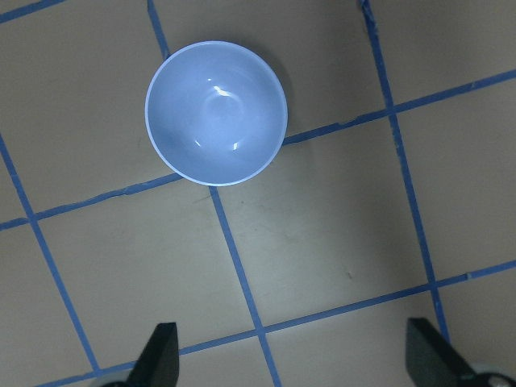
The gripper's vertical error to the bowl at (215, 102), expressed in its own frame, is 13.5 centimeters up.
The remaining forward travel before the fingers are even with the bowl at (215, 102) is 30.7 centimeters.
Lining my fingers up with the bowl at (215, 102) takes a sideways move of 6.8 centimeters to the left.
